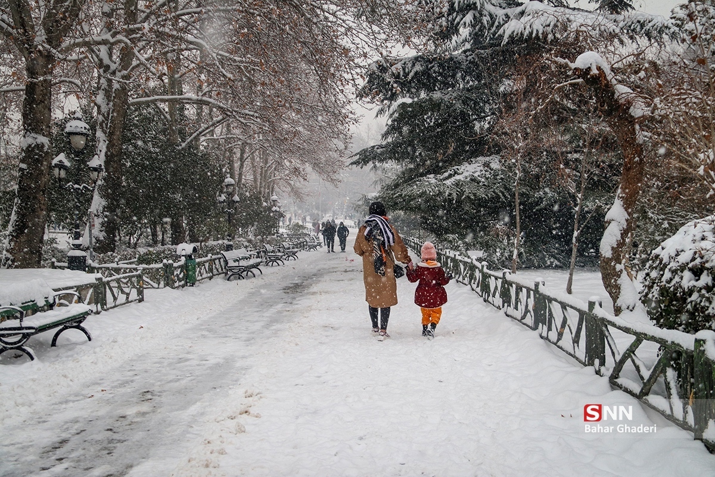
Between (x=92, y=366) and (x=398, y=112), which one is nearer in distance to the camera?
(x=92, y=366)

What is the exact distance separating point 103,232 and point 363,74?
9.03 metres

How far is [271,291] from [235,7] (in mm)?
7139

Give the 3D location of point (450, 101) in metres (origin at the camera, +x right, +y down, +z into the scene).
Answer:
(3.45, -5.12, 16.34)

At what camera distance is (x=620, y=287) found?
268 inches

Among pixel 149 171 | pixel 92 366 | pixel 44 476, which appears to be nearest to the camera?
pixel 44 476

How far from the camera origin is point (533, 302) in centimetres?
666

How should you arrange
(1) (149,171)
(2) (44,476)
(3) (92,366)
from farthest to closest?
1. (1) (149,171)
2. (3) (92,366)
3. (2) (44,476)

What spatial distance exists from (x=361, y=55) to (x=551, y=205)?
10240 millimetres

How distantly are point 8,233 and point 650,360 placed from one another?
11.3 metres

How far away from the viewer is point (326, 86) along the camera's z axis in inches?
479

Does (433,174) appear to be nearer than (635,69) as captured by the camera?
No

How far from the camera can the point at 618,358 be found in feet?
14.7

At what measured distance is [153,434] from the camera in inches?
147

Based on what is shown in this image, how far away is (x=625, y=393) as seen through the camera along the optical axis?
4.17 metres

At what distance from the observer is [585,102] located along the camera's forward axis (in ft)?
34.5

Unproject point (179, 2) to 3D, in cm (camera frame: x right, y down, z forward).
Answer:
(-635, -844, 1567)

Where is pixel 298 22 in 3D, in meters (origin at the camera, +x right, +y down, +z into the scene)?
(-1.40, -5.10, 10.36)

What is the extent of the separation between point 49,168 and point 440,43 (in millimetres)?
9914

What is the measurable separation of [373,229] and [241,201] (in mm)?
22725

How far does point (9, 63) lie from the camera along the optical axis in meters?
13.9

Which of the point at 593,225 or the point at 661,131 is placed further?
the point at 593,225

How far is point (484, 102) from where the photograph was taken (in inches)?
682
